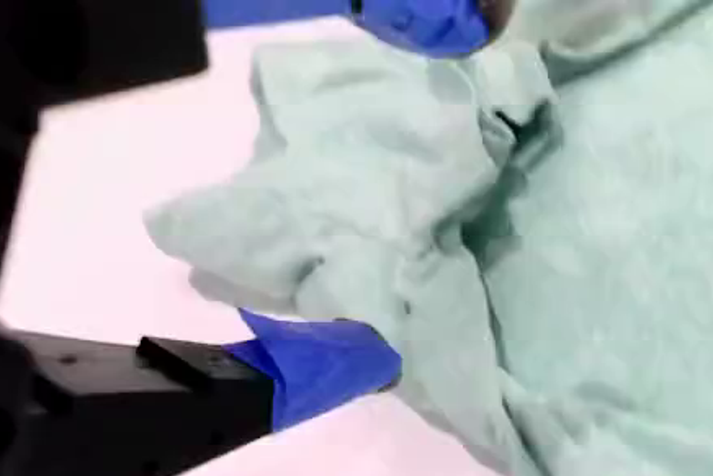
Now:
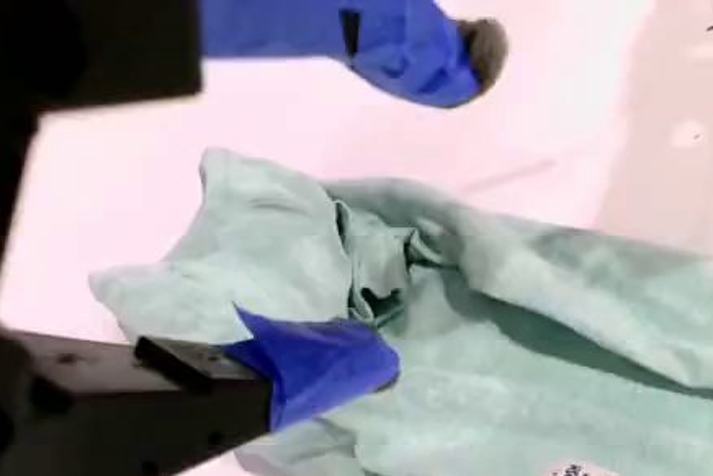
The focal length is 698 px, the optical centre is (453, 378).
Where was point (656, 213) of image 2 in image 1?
out of view
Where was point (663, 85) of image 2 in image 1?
out of view
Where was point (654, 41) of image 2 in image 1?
out of view
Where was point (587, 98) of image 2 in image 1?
out of view
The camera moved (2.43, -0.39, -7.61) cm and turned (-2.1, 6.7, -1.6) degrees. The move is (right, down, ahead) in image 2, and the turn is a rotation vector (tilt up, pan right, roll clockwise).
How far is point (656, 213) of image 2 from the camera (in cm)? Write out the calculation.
Same point in image 1: out of view, so can't triangulate
Depth by eye: about 21.6 cm
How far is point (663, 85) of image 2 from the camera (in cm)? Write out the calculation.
Same point in image 1: out of view, so can't triangulate
Depth by eye: about 22.8 cm
